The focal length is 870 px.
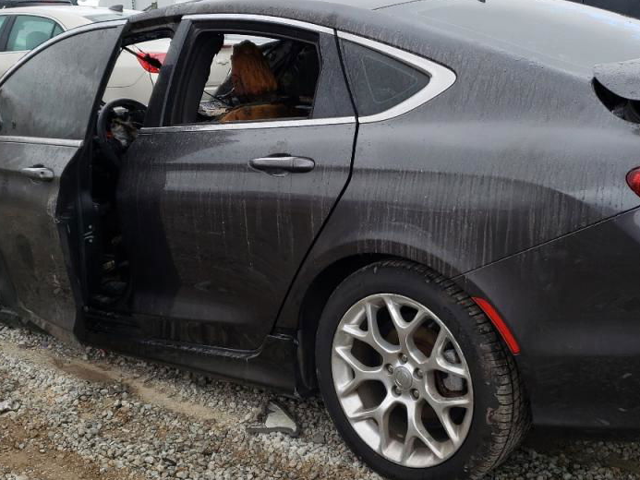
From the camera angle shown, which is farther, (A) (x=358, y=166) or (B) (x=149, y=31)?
(B) (x=149, y=31)

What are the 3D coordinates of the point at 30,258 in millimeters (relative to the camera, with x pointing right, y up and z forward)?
(-1272, -80, 3955)

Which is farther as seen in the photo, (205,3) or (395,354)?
(205,3)

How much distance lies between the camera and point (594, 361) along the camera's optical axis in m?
2.31

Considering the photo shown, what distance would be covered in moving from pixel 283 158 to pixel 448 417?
1020mm

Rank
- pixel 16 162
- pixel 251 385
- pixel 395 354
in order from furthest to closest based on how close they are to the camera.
pixel 16 162 → pixel 251 385 → pixel 395 354

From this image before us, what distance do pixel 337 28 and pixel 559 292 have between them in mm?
1215

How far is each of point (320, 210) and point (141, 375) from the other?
1.60 meters

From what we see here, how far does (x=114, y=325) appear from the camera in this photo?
375 cm

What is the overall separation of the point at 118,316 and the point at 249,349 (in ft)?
2.53

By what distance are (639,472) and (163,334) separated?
1891mm

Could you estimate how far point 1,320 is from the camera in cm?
484

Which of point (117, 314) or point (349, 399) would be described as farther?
point (117, 314)

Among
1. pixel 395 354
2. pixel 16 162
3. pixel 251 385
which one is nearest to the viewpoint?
pixel 395 354

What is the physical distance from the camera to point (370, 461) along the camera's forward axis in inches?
115

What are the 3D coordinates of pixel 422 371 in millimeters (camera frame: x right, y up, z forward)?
(317, -407, 2666)

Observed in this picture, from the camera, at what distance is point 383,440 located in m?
2.86

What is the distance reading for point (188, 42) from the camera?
3454 mm

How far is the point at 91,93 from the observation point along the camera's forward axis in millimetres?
3753

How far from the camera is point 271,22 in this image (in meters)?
3.15

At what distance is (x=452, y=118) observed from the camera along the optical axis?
2.58 m

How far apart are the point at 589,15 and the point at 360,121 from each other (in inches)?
43.8

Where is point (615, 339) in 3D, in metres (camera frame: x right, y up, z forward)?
(0.79, -0.26, 2.26)
